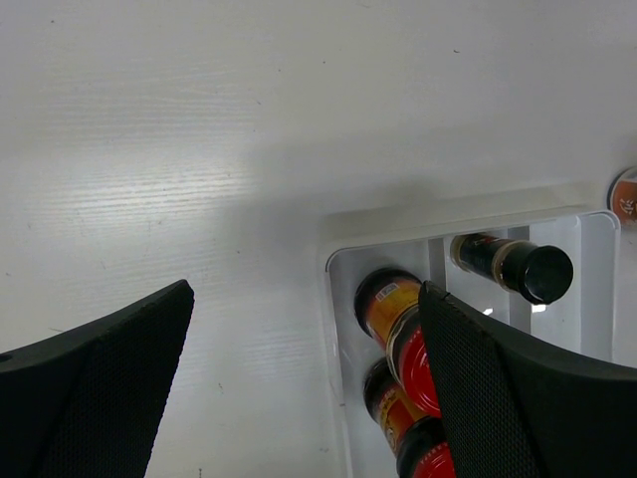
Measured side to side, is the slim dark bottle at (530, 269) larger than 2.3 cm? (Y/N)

Y

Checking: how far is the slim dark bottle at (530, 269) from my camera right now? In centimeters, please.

Looks like 26 cm.

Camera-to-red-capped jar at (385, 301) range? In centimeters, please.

It's about 29 cm away.

